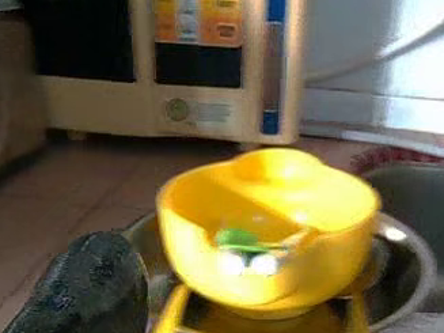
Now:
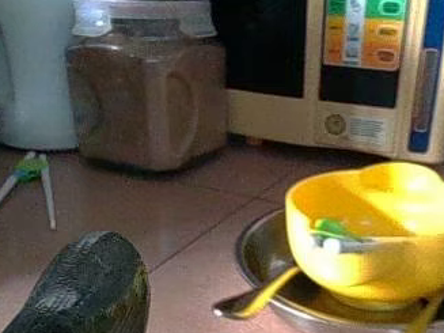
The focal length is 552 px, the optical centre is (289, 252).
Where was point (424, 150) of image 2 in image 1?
[275, 131]
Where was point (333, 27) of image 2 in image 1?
out of view
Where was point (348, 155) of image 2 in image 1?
[195, 143]
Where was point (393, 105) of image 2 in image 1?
[238, 85]
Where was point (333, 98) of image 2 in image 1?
[171, 80]
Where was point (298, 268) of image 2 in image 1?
[186, 286]
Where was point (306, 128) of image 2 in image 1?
[143, 116]
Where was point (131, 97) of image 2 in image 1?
out of view
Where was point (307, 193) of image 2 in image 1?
[183, 196]
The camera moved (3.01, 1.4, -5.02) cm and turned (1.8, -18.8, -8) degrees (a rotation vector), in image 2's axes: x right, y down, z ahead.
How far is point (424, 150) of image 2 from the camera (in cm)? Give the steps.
Match in image 1: (275, 131)
Lens distortion: small
Corrected for the turn = (275, 131) rotated by (-1.8, 18.8, 8) degrees = (477, 156)
Shift in x = 477 − 424 = 53 px
Pixels from centre = 477 − 289 = 188 px
Depth = (focal length × move right − pixels from centre × move ahead) ÷ shift = (552 × 3.01 − 188 × (-5.02)) ÷ 53 = (1661.52 − (-943.76)) ÷ 53 = 2605.28 ÷ 53 = 49.2 cm
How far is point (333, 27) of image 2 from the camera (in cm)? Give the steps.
Match in image 1: out of view, so can't triangulate
Depth by eye ≈ 46.3 cm
